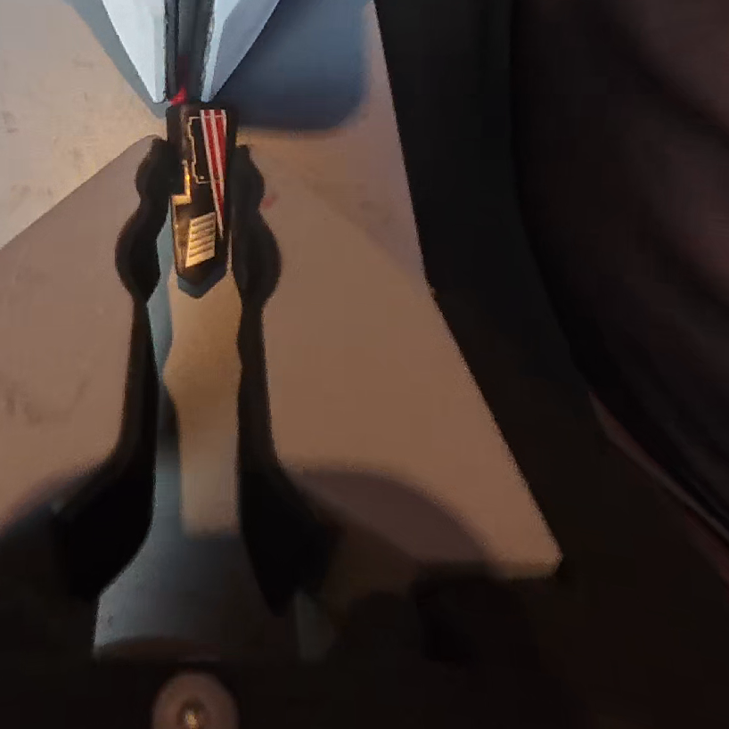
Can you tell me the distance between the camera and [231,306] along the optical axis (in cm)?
14.6

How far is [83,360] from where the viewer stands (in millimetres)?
80

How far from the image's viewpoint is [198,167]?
0.137m

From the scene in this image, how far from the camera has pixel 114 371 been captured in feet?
0.262
